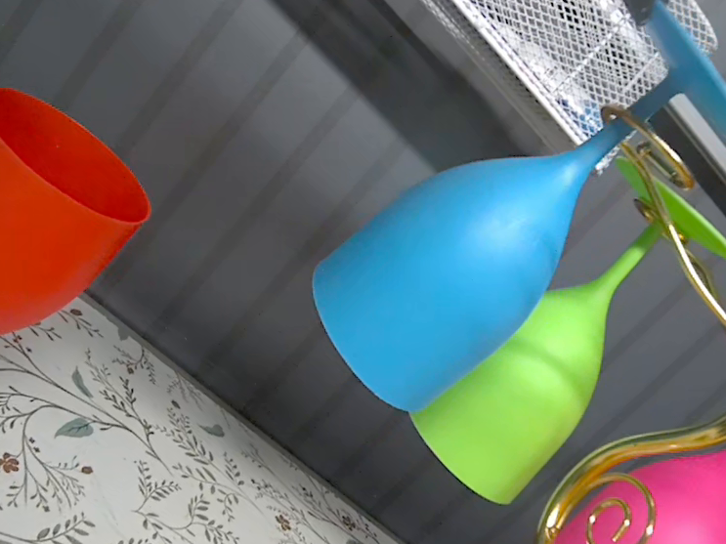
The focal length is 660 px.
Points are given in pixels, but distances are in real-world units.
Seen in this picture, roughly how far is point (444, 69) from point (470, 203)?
0.316 metres

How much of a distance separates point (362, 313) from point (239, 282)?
0.347 metres

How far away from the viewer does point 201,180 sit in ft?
1.873

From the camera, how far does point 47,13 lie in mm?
528

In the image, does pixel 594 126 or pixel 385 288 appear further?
pixel 594 126

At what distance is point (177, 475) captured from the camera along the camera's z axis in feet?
1.543

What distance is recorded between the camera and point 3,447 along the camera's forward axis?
37.7 cm

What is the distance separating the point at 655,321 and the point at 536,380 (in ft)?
1.155

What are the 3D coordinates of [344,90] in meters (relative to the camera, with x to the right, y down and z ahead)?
(-0.016, -0.140, 0.553)

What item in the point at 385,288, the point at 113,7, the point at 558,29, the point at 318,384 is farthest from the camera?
the point at 318,384

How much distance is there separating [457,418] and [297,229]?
0.291 metres

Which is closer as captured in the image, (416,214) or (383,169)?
(416,214)

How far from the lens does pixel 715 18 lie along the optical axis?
54.4 cm

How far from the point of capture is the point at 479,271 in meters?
0.259

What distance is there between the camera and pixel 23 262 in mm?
284

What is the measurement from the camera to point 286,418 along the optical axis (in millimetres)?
642

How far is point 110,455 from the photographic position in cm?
43.4

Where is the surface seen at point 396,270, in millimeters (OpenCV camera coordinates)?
(13, 0, 266)

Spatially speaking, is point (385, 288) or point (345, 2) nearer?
point (385, 288)

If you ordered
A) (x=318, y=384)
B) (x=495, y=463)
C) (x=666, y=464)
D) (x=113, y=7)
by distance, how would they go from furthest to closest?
1. (x=318, y=384)
2. (x=113, y=7)
3. (x=666, y=464)
4. (x=495, y=463)

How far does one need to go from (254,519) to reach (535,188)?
0.349 m

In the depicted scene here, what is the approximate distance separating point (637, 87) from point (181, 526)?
41.7 cm

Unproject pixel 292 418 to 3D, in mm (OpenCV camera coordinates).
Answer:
(-69, 136, 642)
